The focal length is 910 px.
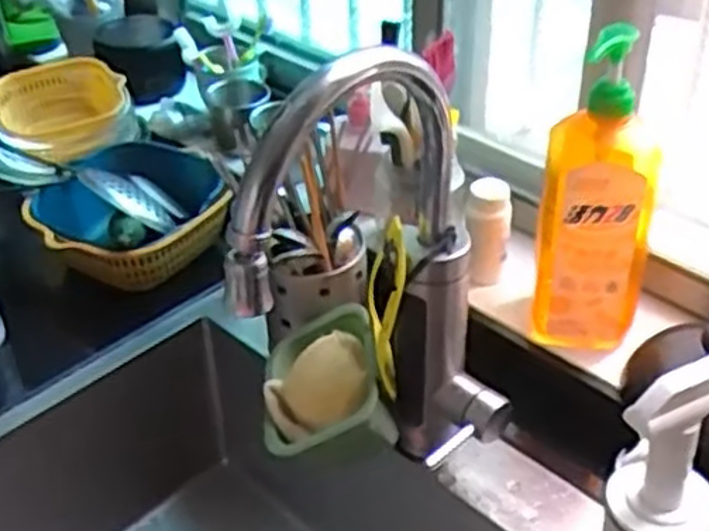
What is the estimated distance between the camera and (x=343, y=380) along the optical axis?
2.379 feet

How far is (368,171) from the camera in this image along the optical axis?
89.2cm

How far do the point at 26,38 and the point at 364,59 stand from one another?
92.5 centimetres

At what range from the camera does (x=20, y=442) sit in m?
0.873

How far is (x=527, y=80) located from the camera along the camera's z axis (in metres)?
1.112

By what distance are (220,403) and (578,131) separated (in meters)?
0.477

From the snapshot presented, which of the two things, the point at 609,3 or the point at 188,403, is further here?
the point at 188,403

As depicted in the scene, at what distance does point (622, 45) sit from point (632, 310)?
244 mm

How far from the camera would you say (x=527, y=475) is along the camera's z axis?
763 mm

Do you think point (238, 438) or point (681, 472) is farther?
point (238, 438)

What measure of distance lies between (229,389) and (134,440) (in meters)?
0.108

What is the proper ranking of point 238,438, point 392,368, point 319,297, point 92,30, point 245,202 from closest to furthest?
1. point 245,202
2. point 392,368
3. point 319,297
4. point 238,438
5. point 92,30

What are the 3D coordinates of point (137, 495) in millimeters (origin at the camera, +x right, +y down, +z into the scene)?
(-232, 245, 984)

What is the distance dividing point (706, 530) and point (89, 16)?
3.251ft

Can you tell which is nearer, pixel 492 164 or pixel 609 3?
pixel 609 3

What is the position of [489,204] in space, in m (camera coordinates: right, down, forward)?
(0.122, -0.055, 0.815)

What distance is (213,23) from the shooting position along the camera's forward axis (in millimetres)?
1154

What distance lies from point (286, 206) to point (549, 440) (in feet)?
1.095

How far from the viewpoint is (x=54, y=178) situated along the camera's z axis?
99.7cm

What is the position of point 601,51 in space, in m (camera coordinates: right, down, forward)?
(0.183, -0.159, 0.668)

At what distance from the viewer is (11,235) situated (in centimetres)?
136.7

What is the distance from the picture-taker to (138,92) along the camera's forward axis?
3.901 feet

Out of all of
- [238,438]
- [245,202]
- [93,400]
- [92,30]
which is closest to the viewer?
[245,202]
